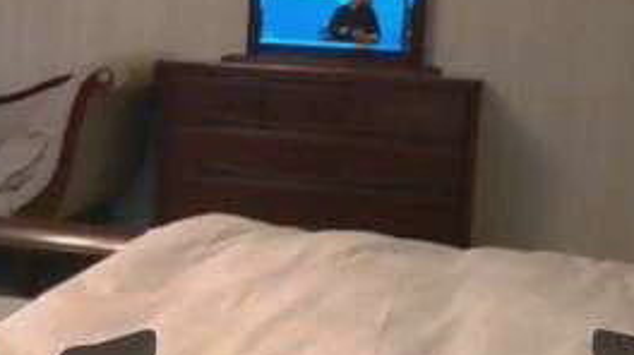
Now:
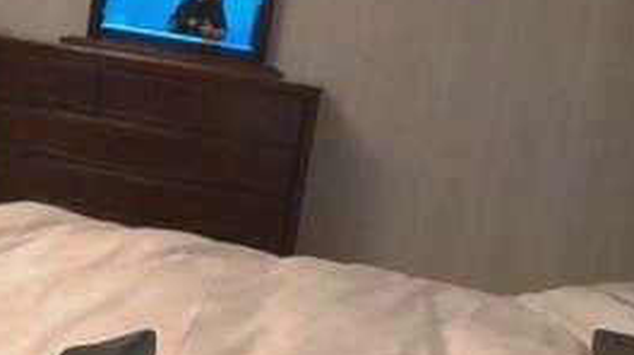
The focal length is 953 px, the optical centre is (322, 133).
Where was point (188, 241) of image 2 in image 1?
[370, 239]
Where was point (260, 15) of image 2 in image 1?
[412, 15]
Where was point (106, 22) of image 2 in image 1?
[264, 38]
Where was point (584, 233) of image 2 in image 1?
out of view
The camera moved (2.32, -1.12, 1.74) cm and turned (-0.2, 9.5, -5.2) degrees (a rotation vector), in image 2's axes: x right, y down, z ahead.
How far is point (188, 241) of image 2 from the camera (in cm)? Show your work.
Same point in image 1: (370, 239)
Lens distortion: small
Without the rotation = (370, 239) rotated by (0.2, -9.5, 5.2) degrees = (202, 233)
Disparity in x = 202 - 188 = 14 px
Pixels from centre = 202 - 322 = -120 px
Depth = (focal length · move right - pixels from centre · move ahead) / disparity = (953 · 2.32 - (-120) · 1.74) / 14 = (2210.96 - (-208.8)) / 14 = 2419.76 / 14 = 172.8 cm
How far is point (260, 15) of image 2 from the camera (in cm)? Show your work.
Same point in image 1: (412, 15)
Lens distortion: small
Without the rotation = (412, 15) rotated by (0.2, -9.5, 5.2) degrees = (264, 13)
Disparity in x = 264 - 260 = 4 px, too small to triangulate
Depth by eye ≈ 361.3 cm
